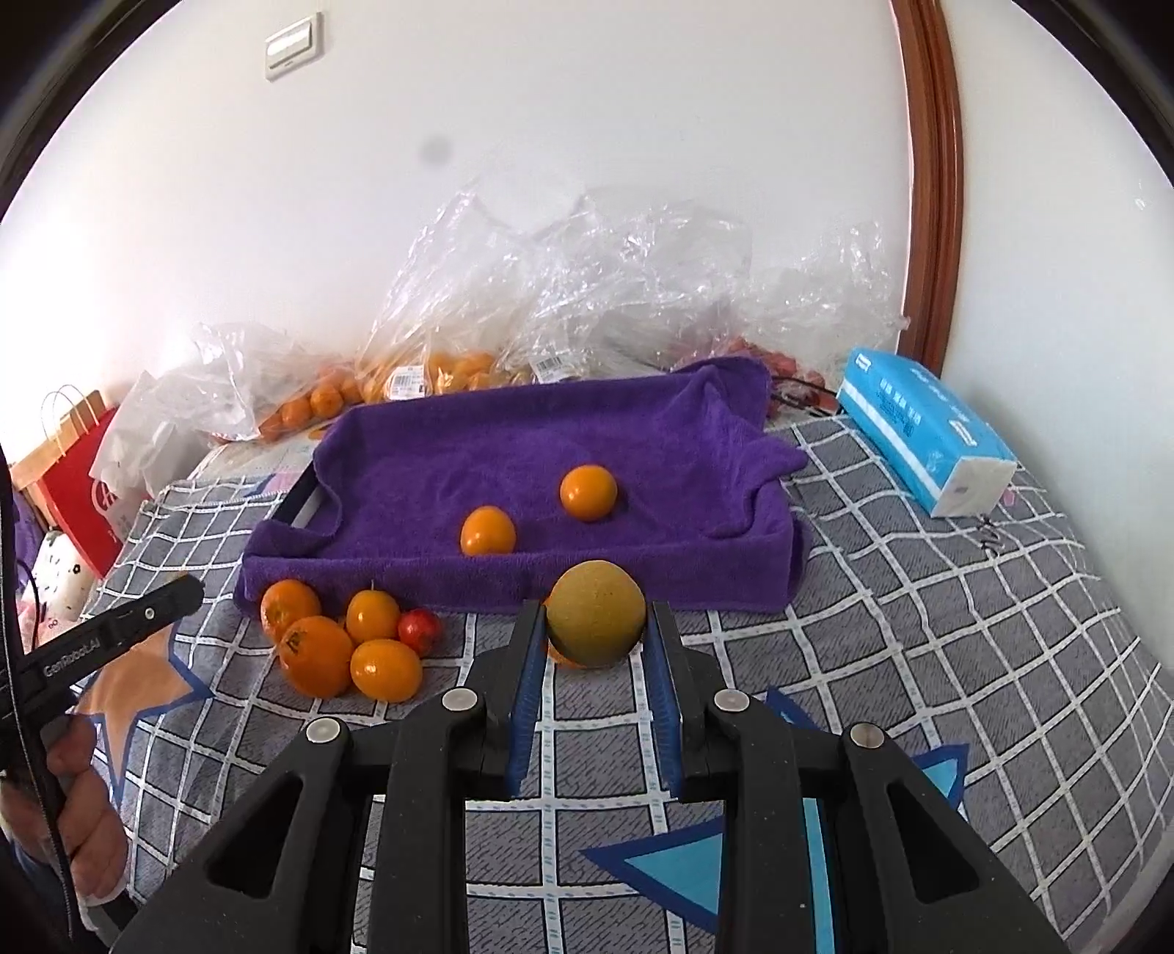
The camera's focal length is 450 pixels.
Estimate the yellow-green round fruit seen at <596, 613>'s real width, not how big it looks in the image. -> Looks like 2.6 cm.
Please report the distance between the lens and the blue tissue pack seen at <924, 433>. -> 25.2 cm from the camera.
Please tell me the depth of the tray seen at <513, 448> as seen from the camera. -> That's 35.7 cm.
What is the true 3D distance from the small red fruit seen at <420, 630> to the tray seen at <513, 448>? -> approx 18.7 cm
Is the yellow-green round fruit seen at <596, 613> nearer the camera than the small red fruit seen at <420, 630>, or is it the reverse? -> Looks like the yellow-green round fruit.
